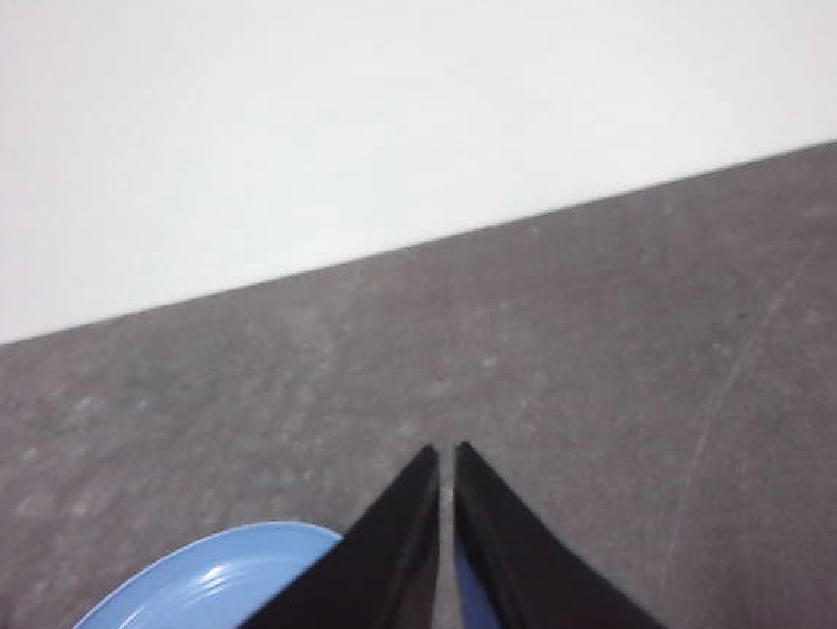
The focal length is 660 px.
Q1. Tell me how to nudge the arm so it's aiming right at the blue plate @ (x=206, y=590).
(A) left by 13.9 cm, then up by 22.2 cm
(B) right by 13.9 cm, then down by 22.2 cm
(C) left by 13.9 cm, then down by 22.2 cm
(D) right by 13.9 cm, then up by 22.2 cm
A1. C

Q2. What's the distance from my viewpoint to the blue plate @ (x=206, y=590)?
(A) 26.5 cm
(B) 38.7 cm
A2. B

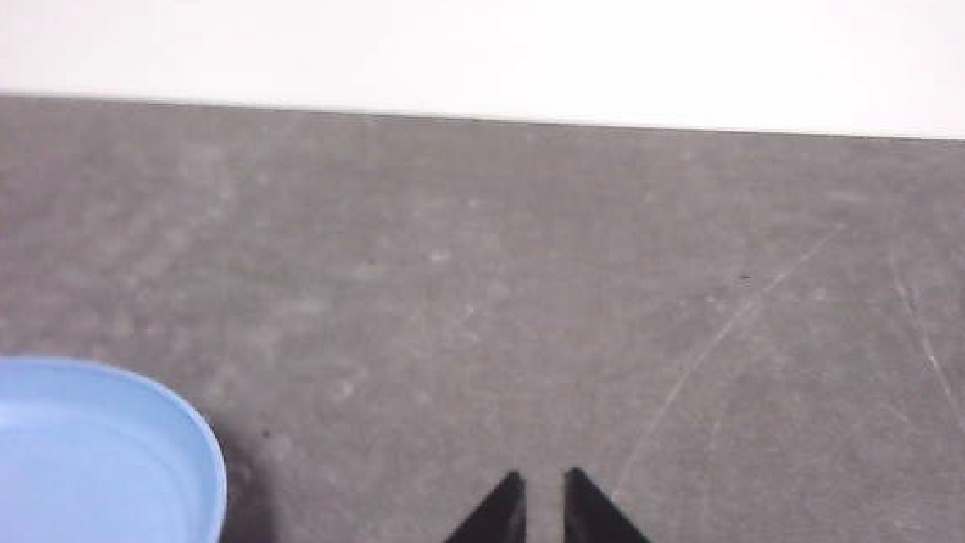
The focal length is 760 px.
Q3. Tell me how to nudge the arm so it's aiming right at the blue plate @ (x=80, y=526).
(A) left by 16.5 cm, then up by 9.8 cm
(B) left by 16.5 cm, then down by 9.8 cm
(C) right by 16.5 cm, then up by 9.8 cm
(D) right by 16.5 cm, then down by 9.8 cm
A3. B

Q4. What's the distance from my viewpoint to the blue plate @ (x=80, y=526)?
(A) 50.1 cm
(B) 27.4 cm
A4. B

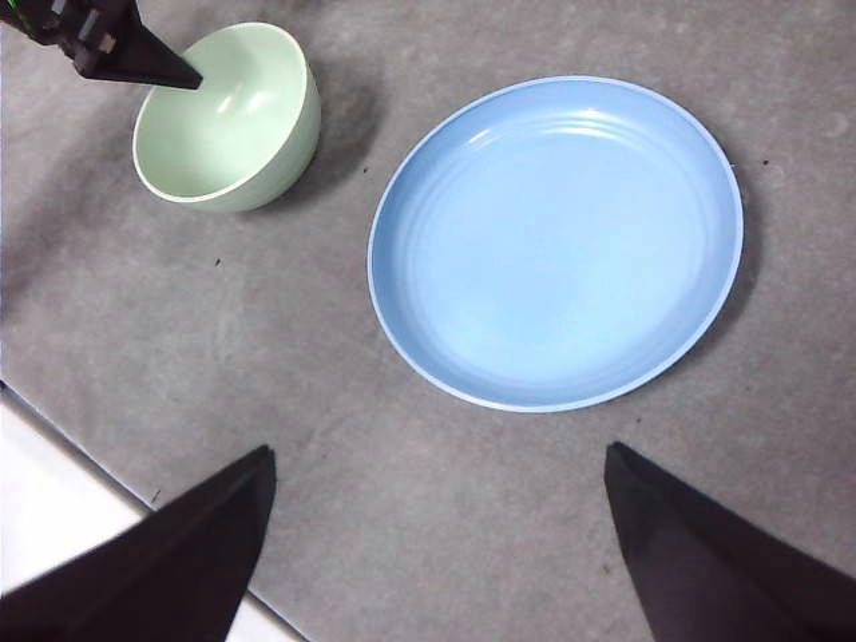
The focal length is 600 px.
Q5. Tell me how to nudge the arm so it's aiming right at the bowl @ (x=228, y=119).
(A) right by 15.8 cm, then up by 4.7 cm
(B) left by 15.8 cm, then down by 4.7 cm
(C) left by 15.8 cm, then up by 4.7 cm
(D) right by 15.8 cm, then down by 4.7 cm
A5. C

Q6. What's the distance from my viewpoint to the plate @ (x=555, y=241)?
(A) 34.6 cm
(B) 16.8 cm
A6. A

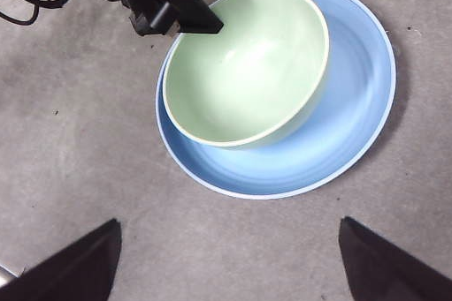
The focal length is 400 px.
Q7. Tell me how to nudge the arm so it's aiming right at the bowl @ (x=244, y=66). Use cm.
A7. Right by 1.3 cm, then up by 0.1 cm

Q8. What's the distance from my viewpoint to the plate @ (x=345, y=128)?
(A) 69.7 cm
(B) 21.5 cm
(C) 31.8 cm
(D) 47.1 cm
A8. C

